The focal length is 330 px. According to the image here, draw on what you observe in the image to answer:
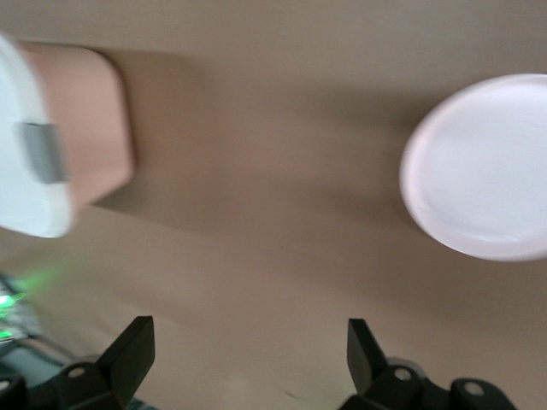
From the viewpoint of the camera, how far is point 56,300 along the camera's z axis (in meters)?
0.750

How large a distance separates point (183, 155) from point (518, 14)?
39.6cm

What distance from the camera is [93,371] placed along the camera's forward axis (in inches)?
4.23

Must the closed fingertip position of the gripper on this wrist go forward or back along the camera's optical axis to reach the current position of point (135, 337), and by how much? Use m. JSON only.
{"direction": "back", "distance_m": 0.034}

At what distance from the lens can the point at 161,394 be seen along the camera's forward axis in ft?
2.491

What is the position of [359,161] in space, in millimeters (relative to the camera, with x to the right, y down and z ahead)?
(97, -52, 382)

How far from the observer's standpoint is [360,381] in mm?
126

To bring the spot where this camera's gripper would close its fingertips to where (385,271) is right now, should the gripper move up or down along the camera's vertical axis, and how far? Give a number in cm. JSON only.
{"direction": "down", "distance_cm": 2.4}

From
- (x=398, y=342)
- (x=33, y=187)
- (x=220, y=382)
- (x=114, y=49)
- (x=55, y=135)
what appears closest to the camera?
(x=55, y=135)

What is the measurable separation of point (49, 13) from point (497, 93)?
0.556 metres

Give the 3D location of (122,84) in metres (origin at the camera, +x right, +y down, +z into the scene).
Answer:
(-0.211, -0.168, 0.452)

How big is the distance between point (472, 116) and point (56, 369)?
1099mm

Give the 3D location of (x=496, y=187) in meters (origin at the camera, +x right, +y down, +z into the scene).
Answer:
(0.228, -0.020, 0.340)

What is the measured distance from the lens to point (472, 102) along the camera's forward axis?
316 mm

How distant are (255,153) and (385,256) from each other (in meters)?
0.210

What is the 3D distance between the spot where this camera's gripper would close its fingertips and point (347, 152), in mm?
267

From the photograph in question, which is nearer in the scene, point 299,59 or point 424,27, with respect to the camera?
point 424,27

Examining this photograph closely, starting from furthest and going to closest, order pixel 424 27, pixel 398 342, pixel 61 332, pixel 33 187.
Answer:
pixel 61 332, pixel 398 342, pixel 33 187, pixel 424 27

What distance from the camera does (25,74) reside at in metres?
0.321

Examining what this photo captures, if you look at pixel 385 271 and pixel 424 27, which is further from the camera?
pixel 385 271

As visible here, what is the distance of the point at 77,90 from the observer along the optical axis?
1.256 ft

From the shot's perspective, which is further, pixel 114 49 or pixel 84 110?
pixel 114 49

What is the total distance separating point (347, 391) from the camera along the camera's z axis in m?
0.541

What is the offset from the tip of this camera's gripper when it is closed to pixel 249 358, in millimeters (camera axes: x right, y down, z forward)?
(-35, 214, 428)

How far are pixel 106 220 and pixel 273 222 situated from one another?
317 millimetres

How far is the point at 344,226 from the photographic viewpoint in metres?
0.422

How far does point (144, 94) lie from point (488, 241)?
462 mm
